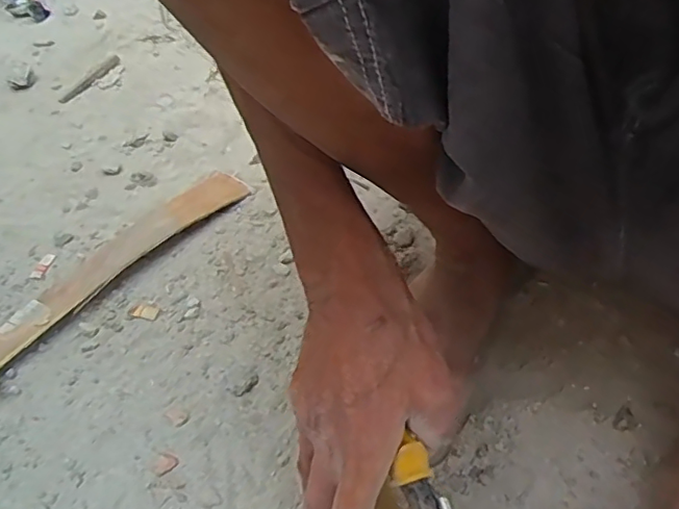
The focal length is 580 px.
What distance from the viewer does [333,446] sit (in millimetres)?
291

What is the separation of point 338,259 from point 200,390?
0.221 metres

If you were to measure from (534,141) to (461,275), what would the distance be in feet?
0.605

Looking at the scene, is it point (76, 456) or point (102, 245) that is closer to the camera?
point (76, 456)

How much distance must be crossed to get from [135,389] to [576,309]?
369mm

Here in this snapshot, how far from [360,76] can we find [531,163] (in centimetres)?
10.8

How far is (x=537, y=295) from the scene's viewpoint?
0.491 metres

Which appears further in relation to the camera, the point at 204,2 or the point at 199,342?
the point at 199,342

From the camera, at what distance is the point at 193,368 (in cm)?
48.4

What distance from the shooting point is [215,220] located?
1.963 feet

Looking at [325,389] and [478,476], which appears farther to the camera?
[478,476]

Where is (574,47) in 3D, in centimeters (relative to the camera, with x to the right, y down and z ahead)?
(9.5, -8.4, 23.1)

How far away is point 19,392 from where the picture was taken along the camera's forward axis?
487 millimetres

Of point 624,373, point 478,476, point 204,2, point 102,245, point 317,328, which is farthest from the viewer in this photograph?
point 102,245

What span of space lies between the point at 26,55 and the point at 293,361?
0.707 metres

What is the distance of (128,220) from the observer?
24.06 inches

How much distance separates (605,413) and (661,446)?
0.134 ft

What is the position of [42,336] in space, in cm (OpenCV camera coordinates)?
(-25.6, 7.1, 51.2)

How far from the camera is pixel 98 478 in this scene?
430 millimetres

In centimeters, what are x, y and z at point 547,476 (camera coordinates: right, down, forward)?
(14.3, 15.3, 39.4)

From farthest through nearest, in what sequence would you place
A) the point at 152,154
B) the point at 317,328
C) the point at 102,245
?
the point at 152,154
the point at 102,245
the point at 317,328

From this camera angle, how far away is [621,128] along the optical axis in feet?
0.952

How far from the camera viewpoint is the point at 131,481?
42.6 centimetres
